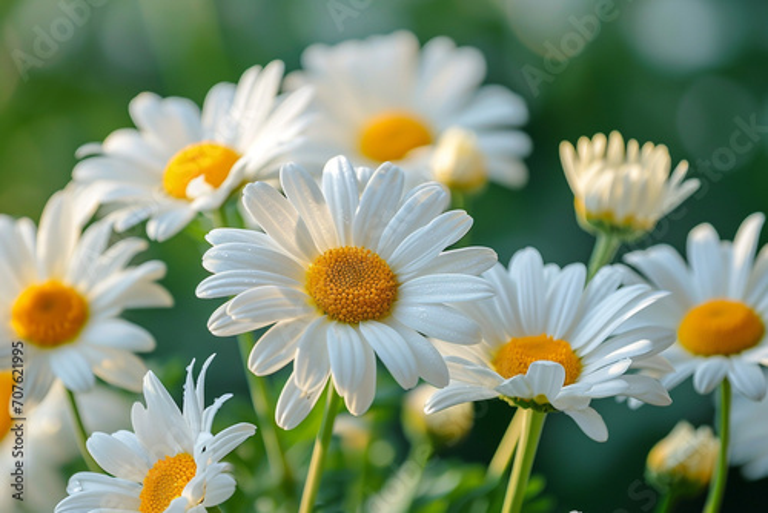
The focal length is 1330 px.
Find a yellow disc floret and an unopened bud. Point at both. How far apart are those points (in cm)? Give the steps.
Yellow disc floret: pixel (352, 284), depth ≈ 21.0 cm
Unopened bud: pixel (460, 162), depth ≈ 28.0 cm
Gap in the image plane ≈ 3.2 cm
Depth gap = 28.0 − 21.0 = 7.0 cm
Straight-line distance = √(gap in the image plane² + depth gap²) = √(3.2² + 7.0²) = 7.7 cm
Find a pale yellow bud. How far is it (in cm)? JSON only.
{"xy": [684, 458], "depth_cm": 25.1}
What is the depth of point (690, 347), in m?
0.24
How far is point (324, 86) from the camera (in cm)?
33.6
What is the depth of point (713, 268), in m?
0.25
